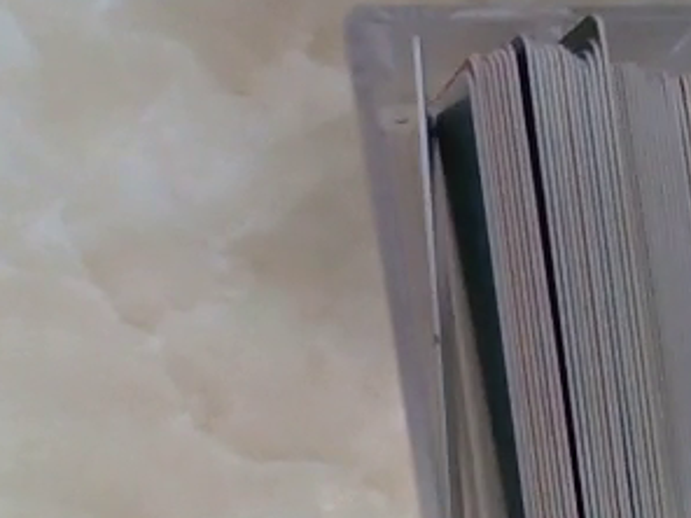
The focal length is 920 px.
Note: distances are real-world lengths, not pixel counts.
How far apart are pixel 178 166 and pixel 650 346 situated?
0.10 meters

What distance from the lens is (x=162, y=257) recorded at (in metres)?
0.18

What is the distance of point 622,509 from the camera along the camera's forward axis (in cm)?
12.6

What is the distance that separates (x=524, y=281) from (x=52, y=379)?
0.10m

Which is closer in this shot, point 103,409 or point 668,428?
point 668,428

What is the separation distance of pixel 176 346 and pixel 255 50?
0.06m

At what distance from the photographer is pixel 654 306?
0.13 m

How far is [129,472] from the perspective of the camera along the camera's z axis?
179 millimetres

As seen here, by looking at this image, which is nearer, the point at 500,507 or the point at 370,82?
the point at 500,507

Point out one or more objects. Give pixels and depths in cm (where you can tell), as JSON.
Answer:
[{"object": "clear tray", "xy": [689, 24]}, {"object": "cards", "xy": [608, 311], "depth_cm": 12.9}]

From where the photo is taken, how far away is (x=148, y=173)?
18.2 cm

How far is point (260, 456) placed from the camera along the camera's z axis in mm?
184

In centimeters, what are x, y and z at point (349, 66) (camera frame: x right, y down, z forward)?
(0.1, -3.9, 18.9)

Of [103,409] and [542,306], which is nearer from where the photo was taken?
[542,306]

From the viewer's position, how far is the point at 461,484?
134 millimetres

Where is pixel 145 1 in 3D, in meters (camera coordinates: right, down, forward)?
(-0.038, -0.049, 0.184)

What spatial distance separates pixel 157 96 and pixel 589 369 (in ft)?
0.33

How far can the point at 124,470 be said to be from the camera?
0.586 ft
